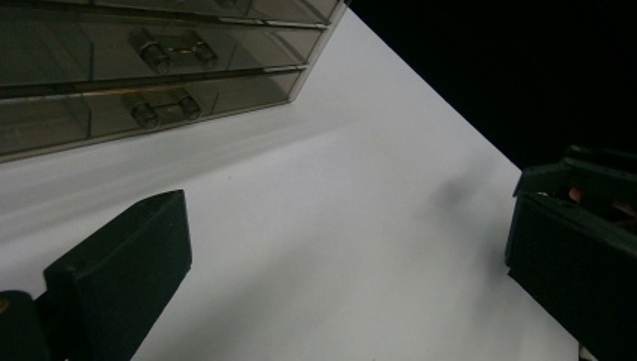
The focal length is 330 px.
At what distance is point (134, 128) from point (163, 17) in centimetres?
6.6

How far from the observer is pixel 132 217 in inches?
2.65

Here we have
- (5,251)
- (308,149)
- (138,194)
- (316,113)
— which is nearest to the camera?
(5,251)

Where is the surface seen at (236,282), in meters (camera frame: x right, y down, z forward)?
(-0.040, 0.049, 0.159)

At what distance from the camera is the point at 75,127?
14.9cm

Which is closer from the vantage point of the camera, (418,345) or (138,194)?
(138,194)

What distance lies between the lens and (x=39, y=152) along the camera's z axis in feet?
0.48

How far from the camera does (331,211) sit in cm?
22.1

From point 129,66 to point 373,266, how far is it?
17.1 centimetres

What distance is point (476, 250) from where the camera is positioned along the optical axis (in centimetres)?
27.9

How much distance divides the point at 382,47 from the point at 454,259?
335 millimetres

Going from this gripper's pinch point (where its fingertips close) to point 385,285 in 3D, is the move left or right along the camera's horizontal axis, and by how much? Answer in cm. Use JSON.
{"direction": "right", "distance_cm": 3.2}

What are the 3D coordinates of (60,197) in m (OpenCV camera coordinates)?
(-0.113, 0.007, 0.141)

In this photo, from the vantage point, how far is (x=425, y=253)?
0.24 metres

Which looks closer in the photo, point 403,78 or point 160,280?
point 160,280

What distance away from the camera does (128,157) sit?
170 millimetres

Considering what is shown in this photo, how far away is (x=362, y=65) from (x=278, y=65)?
0.20m

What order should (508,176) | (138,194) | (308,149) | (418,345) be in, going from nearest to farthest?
(138,194) < (418,345) < (308,149) < (508,176)

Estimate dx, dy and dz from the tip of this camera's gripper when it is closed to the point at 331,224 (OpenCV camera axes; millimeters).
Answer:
(-1, 21, 100)

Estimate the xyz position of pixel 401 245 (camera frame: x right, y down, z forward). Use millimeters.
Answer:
(60, 47, 234)

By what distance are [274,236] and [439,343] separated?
120mm

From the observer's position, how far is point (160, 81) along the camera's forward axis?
16.1cm

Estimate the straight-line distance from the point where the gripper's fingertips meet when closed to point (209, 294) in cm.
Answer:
8.2

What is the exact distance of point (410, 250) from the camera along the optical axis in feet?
0.78

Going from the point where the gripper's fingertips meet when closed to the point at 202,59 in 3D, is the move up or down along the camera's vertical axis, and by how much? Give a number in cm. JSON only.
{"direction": "up", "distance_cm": 6.7}

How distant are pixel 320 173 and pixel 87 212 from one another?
142 millimetres

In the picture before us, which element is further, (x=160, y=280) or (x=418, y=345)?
(x=418, y=345)
